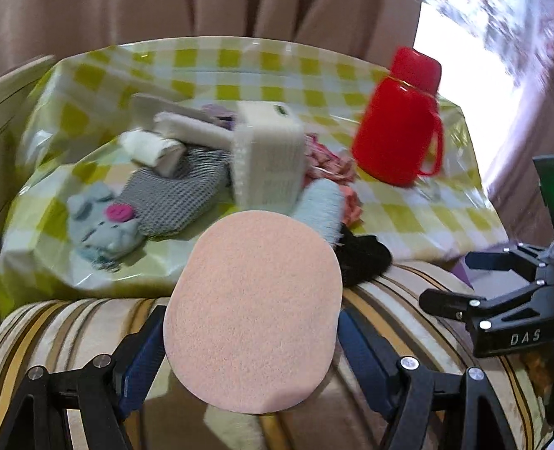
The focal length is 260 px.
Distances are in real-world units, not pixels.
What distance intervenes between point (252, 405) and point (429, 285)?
17.8cm

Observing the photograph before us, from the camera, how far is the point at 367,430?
3.48 inches

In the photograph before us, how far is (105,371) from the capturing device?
0.06m

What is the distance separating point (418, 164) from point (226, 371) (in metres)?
0.41

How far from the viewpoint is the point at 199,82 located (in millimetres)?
551

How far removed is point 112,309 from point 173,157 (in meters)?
0.18

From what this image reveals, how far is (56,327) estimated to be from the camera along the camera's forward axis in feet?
0.39

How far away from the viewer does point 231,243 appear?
0.386 ft

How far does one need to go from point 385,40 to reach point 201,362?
34.77 inches

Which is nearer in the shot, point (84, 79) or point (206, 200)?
point (206, 200)

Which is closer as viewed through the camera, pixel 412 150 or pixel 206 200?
pixel 206 200

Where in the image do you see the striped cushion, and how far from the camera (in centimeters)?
[336,441], 8.4 centimeters

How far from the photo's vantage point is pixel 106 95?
349 millimetres

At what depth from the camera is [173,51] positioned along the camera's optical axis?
51.3 cm

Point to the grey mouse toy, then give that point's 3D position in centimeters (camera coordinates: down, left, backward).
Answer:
(103, 223), at (-0.4, 17.3, -21.5)

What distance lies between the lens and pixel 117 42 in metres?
0.46

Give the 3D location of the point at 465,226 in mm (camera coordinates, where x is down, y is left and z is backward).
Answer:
(-3, -335, -366)

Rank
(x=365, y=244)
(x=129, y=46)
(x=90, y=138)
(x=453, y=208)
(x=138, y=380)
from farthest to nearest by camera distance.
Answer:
(x=129, y=46), (x=453, y=208), (x=90, y=138), (x=365, y=244), (x=138, y=380)

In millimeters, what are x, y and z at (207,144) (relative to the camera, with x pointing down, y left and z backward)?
(-100, 83, -296)
